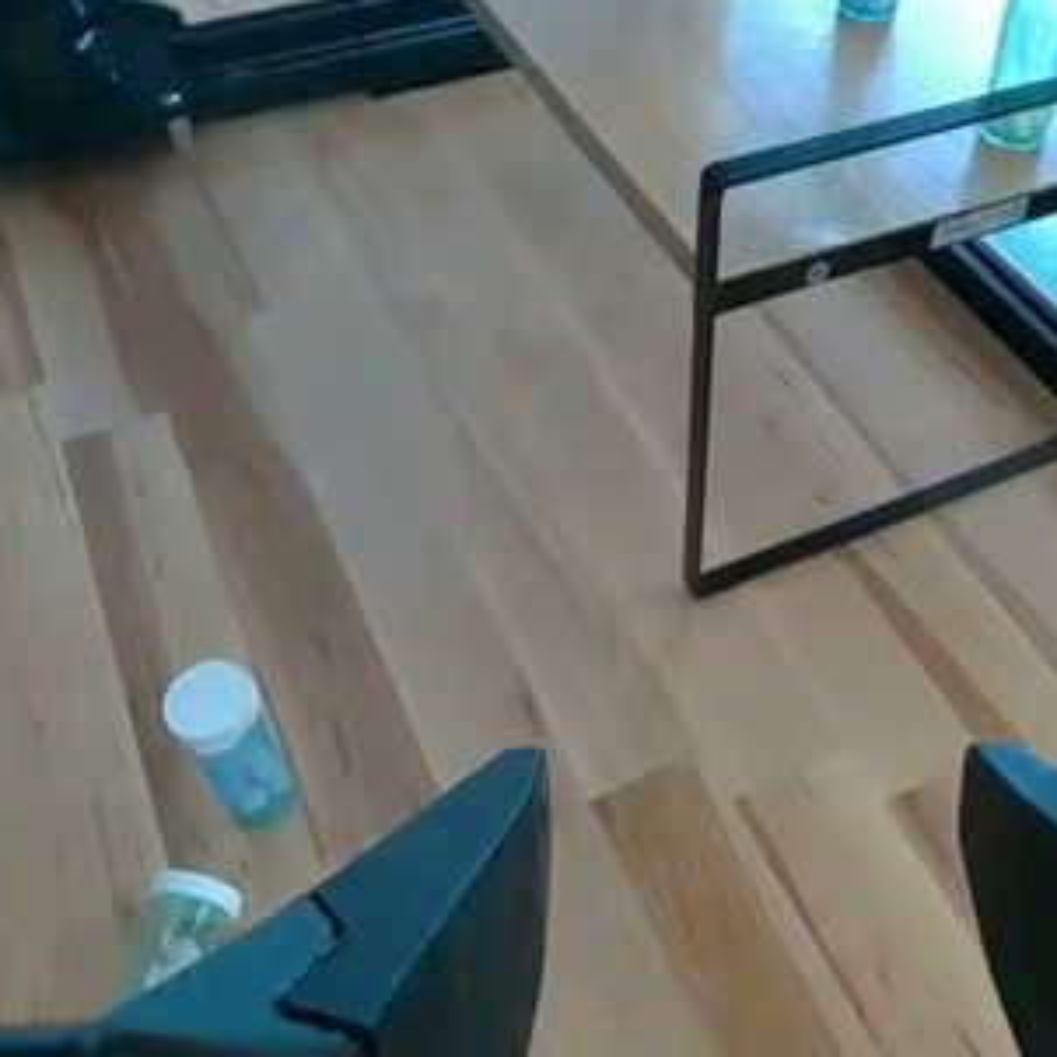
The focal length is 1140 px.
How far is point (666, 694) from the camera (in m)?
0.411
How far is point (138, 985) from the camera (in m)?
0.334
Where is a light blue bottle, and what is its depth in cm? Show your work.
Position in the image: (211, 701)
Endpoints: (200, 768), (269, 719)
Size in pixels = √((269 - 200)² + (768 - 719)²) = 85 px
Real size ≈ 2.4 cm
Depth = focal length · real size / size in pixels = 1140 · 2.4 / 85 = 32.2 cm
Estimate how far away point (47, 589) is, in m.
0.429
